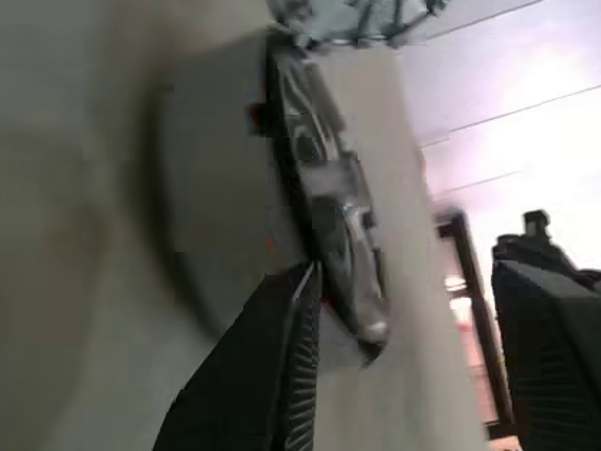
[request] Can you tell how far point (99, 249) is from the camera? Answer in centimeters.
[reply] Its depth is about 10.1 cm.
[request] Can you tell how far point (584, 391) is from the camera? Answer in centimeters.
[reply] Its depth is about 6.2 cm.
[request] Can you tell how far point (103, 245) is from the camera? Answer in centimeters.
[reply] Its depth is about 10.2 cm.
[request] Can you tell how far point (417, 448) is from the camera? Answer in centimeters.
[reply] Its depth is about 29.9 cm.
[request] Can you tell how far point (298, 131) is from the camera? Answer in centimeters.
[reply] Its depth is about 12.0 cm.
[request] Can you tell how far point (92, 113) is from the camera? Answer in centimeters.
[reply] Its depth is about 11.0 cm.
